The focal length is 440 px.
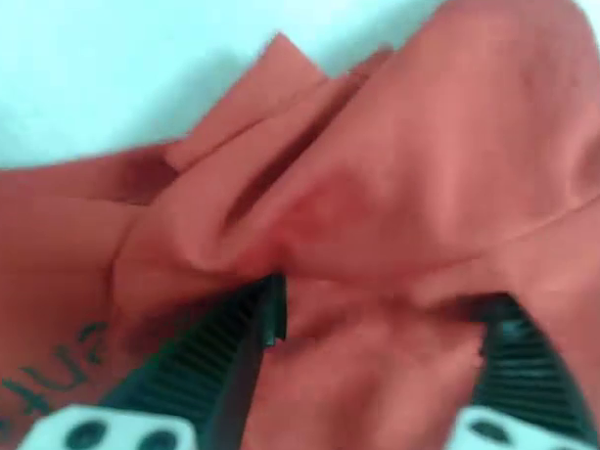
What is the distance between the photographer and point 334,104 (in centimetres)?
12.1

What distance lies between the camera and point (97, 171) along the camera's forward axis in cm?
12.9

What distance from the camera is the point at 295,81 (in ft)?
0.402

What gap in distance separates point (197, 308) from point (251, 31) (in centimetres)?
8.1

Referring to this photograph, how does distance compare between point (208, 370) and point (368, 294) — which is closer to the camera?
point (208, 370)

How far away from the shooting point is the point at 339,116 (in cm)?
11.6

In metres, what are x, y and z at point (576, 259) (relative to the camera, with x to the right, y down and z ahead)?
(0.082, 0.010, 0.129)

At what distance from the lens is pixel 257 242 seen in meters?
0.124

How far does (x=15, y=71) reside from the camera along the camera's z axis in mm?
125

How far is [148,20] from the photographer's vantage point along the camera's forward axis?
0.400 ft

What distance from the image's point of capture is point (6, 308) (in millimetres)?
125

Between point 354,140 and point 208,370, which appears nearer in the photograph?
point 208,370

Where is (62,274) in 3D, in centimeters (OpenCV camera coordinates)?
(-6.7, 1.4, 12.5)

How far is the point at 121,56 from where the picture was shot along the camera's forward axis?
124 millimetres

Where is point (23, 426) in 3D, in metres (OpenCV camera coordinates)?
(-0.082, 0.060, 0.132)

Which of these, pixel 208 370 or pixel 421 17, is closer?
pixel 208 370

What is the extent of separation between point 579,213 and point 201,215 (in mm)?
107

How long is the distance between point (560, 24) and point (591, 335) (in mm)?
90

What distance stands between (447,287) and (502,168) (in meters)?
0.037

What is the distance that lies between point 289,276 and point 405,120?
56 mm

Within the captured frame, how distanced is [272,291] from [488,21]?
0.293 feet
